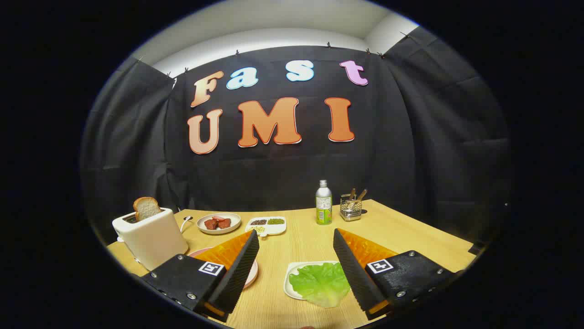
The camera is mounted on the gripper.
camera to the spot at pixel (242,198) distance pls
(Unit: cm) Its depth is about 89.6 cm.
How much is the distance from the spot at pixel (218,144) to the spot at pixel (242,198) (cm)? It comes to 43.1 cm.
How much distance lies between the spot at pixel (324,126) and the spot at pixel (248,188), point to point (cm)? Close to 62.0 cm.
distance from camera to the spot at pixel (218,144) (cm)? The camera is 86.9 cm from the spot at pixel (218,144).
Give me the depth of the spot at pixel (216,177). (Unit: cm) Depth: 89.6 cm.
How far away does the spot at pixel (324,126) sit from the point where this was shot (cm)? Its depth is about 81.6 cm.
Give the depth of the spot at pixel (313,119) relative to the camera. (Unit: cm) Its depth is about 81.5 cm.
